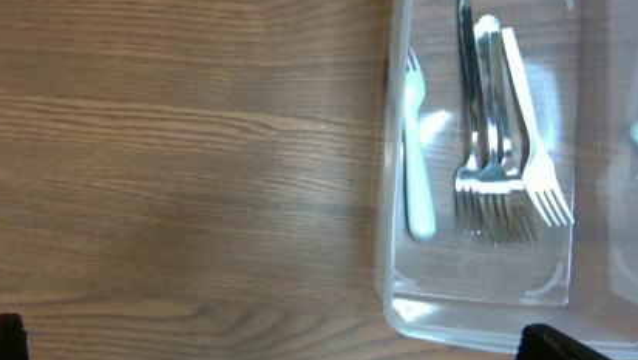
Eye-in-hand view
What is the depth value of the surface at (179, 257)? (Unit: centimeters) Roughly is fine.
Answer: It's about 41 cm away.
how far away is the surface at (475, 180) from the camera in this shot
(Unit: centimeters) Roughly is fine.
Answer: I'd estimate 42 cm.
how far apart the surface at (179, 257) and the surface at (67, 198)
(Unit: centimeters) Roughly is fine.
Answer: Around 11 cm, point to point.
